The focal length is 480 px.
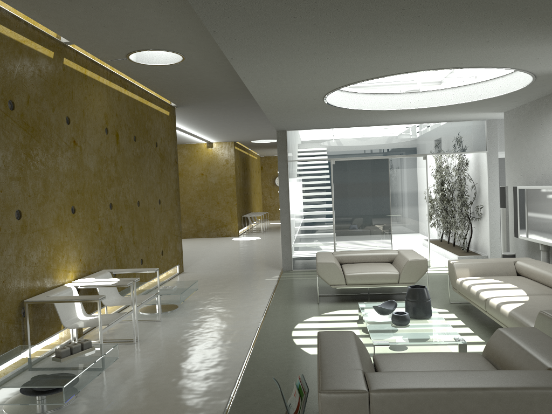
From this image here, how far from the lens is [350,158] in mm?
9026

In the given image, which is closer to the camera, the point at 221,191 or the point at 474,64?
the point at 474,64

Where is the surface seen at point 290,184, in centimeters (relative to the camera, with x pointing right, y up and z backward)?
(29, 44, -920)

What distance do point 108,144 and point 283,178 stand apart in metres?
3.72

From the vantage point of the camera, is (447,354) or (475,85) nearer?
(447,354)

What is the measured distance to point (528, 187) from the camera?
6713 millimetres

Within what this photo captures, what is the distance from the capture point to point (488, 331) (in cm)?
498

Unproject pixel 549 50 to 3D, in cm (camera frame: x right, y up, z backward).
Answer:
(243, 139, -425)

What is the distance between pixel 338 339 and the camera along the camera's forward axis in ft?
10.2

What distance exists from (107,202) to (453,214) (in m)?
7.25

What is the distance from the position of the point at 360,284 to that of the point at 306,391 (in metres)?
3.45

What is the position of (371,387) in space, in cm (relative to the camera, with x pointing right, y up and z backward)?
(48, -90, -238)

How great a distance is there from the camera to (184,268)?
1013cm

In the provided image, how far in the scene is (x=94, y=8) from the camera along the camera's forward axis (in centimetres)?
437

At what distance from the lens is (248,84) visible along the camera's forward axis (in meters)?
5.06

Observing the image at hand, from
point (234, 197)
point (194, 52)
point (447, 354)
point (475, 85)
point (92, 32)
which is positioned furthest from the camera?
point (234, 197)

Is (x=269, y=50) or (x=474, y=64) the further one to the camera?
(x=474, y=64)

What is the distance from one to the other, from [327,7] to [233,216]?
1375 cm

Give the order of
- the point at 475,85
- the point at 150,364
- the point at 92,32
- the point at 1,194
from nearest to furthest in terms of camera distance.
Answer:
the point at 1,194
the point at 150,364
the point at 92,32
the point at 475,85

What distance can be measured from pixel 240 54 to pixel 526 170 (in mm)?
5314

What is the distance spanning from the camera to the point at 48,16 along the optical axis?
14.8ft

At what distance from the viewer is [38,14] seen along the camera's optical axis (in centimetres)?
445

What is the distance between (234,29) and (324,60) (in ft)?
3.77
